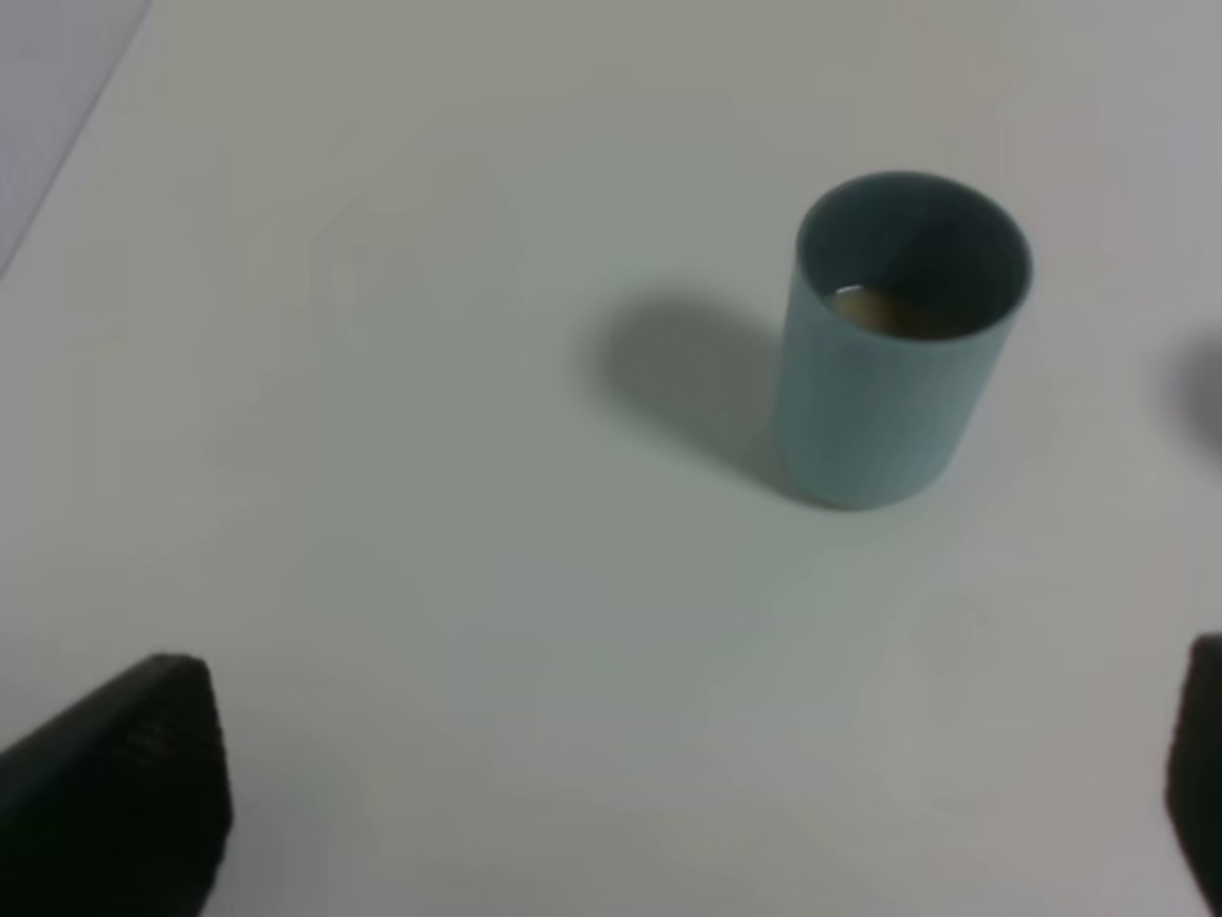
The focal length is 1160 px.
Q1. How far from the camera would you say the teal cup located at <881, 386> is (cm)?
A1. The teal cup located at <881, 386> sits about 33.6cm away.

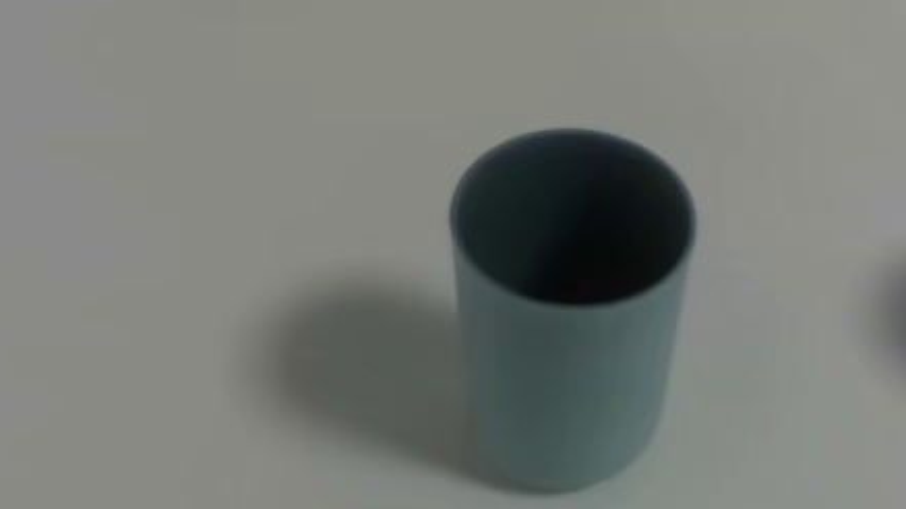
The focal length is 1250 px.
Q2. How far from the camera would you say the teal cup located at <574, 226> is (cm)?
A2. The teal cup located at <574, 226> sits about 37.8cm away.

